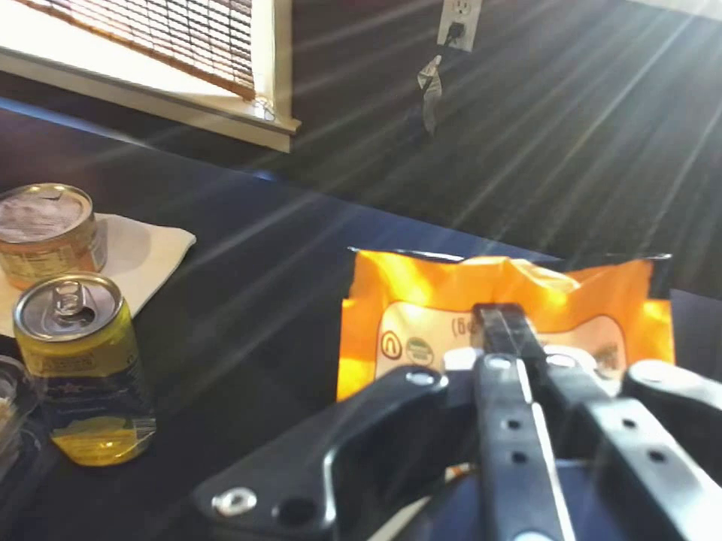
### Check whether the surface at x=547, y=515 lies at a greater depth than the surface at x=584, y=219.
nope

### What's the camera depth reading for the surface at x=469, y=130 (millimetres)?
1132

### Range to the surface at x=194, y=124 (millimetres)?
1315

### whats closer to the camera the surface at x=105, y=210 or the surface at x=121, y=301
surface at x=121, y=301

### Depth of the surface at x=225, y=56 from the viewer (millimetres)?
1237

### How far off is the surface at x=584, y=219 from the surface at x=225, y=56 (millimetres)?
864

